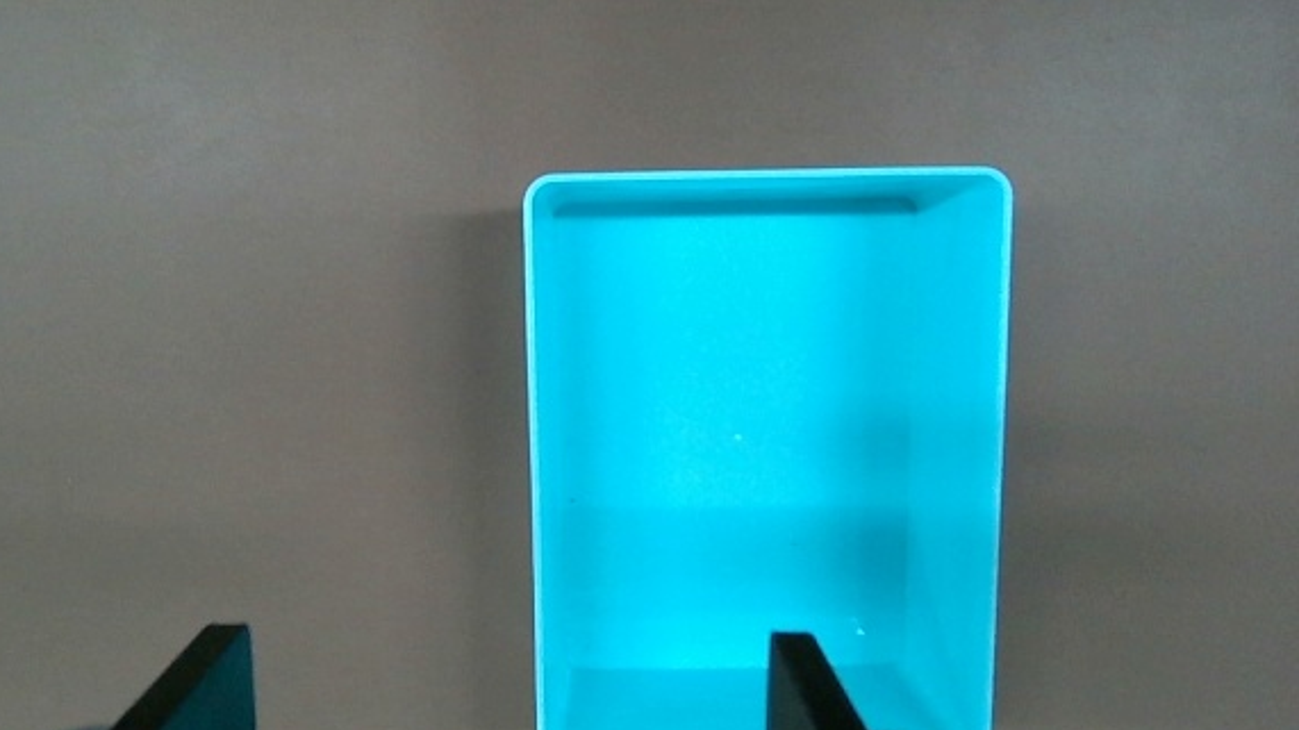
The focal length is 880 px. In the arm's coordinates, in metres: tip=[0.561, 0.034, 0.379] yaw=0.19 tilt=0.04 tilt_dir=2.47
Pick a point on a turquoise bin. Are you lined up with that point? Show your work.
Turquoise bin: at (765, 349)
Going straight down, the gripper lands at: (569, 372)
Gap right in the picture: about 0.120 m
Gap up in the picture: about 0.014 m
Picture right, in the arm's axes = (cos(yaw), sin(yaw)) = (cos(0.19), sin(0.19)) = (0.982, 0.189)
Picture up, in the arm's axes = (-sin(yaw), cos(yaw)) = (-0.189, 0.982)
Move = gap right * picture right + gap up * picture up = 0.120 * (0.982, 0.189) + 0.014 * (-0.189, 0.982) = (0.115, 0.036) m
New position = tip + move = (0.561, 0.034) + (0.115, 0.036) = (0.676, 0.070) m
Distance to move = sqrt(0.115^2 + 0.036^2) = 0.121 m
Lined up (within 0.02 m)? 0.121 >= 0.02, so no
